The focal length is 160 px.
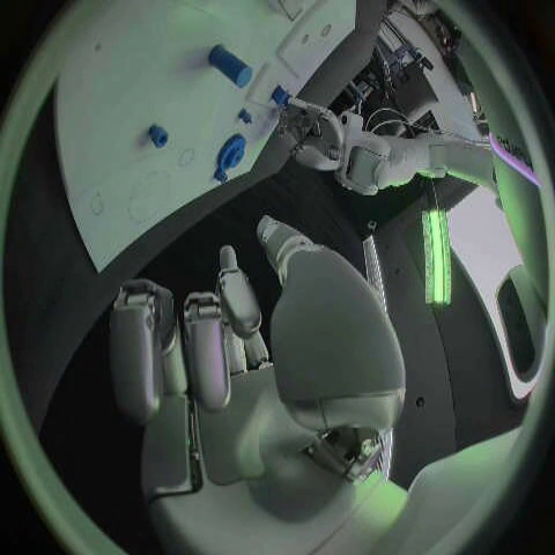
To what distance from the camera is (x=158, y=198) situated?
164 millimetres

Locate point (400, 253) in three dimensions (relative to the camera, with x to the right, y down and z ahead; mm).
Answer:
(1707, -255, 1673)

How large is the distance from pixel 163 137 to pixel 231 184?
0.310 m

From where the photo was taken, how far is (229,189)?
0.388 meters

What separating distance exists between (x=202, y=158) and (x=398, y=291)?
2.082m

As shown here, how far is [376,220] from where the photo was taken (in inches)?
84.28

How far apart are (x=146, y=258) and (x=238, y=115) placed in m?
0.252

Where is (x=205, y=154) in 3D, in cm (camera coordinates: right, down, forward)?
(-10.0, -14.5, 18.9)

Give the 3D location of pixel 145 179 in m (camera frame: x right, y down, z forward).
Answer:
(-0.139, -0.085, 0.122)

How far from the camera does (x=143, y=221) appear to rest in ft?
0.532

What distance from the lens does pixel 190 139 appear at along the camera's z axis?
0.466 feet

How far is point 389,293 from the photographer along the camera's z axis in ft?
5.292

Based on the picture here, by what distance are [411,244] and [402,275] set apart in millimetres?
402

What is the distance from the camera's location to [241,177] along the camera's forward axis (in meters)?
0.398

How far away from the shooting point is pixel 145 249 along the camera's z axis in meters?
0.211

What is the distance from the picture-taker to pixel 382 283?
176.1cm
